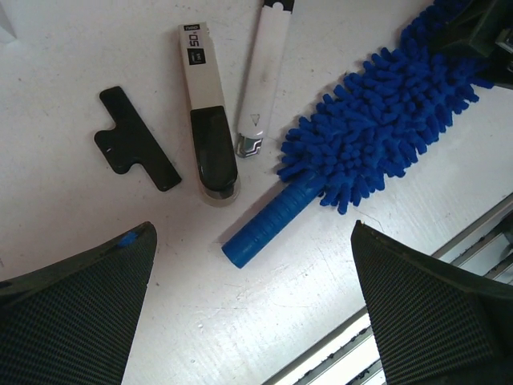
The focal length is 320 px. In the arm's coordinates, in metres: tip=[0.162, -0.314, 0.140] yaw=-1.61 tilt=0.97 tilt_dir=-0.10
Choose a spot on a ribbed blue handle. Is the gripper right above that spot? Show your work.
Ribbed blue handle: at (296, 196)
Spot straight below the gripper: (240, 226)
Error right in the picture ≈ 0.047 m
Error up in the picture ≈ 0.025 m
Picture right, in the arm's axes = (cos(yaw), sin(yaw)) = (cos(-1.61), sin(-1.61)) = (-0.039, -0.999)
Picture up, in the arm's axes = (-sin(yaw), cos(yaw)) = (0.999, -0.039)
Move = error right × picture right + error up × picture up = 0.047 × (-0.039, -0.999) + 0.025 × (0.999, -0.039) = (0.023, -0.048) m
New position = tip + move = (0.162, -0.314) + (0.023, -0.048) = (0.185, -0.362) m
Length of the move = √(0.023² + (-0.048)²) = 0.053 m
Lined up (within 0.02 m)? 0.053 ≥ 0.02, so no
